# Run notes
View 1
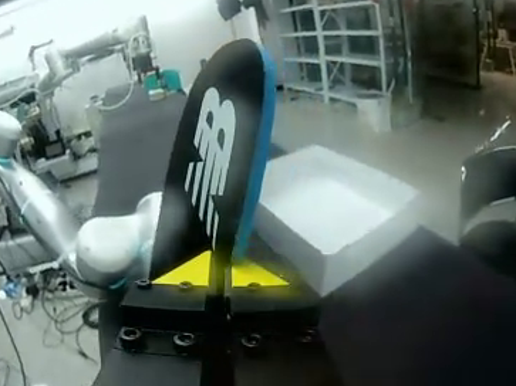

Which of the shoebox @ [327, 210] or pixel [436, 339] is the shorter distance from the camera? pixel [436, 339]
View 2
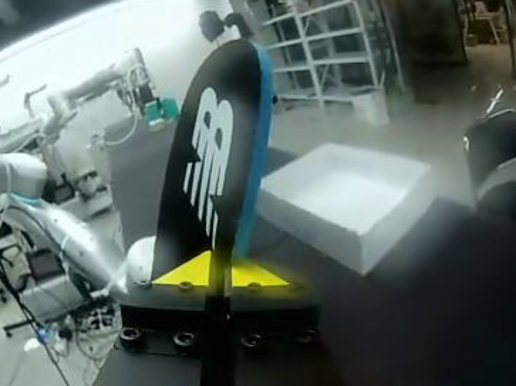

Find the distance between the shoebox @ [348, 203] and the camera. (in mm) 742 mm
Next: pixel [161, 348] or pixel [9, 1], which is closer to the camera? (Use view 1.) pixel [161, 348]
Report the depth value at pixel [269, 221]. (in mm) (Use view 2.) 805 mm
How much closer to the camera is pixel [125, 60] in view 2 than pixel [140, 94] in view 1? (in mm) 1365 mm
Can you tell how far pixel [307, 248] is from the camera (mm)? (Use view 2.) 665 mm
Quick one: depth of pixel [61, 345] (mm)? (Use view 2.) 1416 mm
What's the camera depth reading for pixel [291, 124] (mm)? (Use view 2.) 4038 mm
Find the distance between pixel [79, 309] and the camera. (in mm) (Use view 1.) 1409 mm
